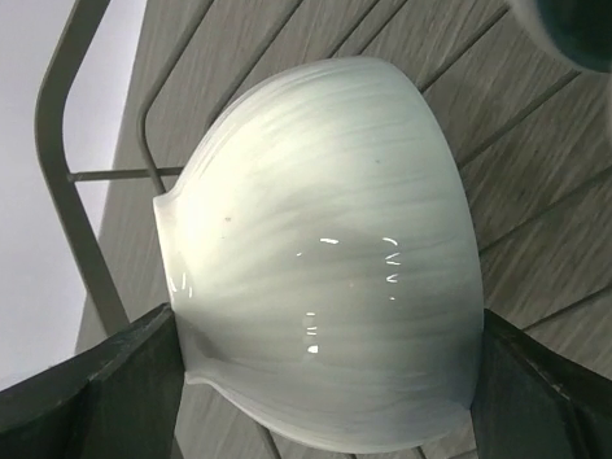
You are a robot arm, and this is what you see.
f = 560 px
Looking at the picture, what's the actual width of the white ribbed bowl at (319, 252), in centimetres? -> ~7.1 centimetres
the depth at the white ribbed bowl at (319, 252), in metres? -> ~0.117 metres
